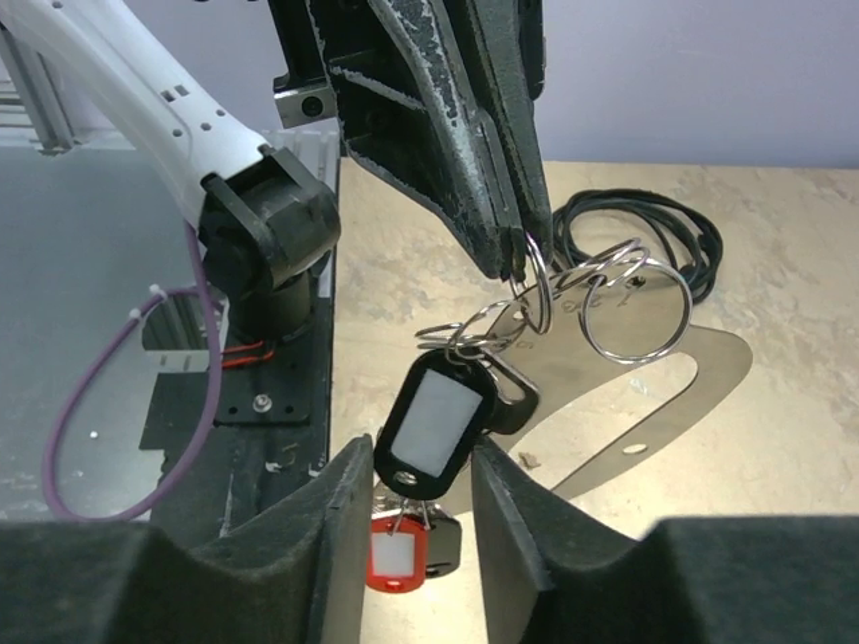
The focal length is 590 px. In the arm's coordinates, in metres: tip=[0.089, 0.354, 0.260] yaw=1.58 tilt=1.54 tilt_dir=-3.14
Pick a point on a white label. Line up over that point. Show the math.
White label: pixel (446, 403)
Spot straight below the gripper: (423, 432)
Offset right in the picture ≈ 0.004 m
Offset up in the picture ≈ -0.003 m
Picture right, in the arm's axes = (cos(yaw), sin(yaw)) = (cos(1.58), sin(1.58)) = (-0.009, 1.000)
Picture up, in the arm's axes = (-sin(yaw), cos(yaw)) = (-1.000, -0.009)
Move = offset right × picture right + offset up × picture up = 0.004 × (-0.009, 1.000) + (-0.003) × (-1.000, -0.009) = (0.003, 0.004) m
Goal = tip + move = (0.089, 0.354) + (0.003, 0.004) = (0.092, 0.358) m
Length of the move = √(0.003² + 0.004²) = 0.005 m
Lined up before moving (within 0.02 m)? 0.005 < 0.02, so yes
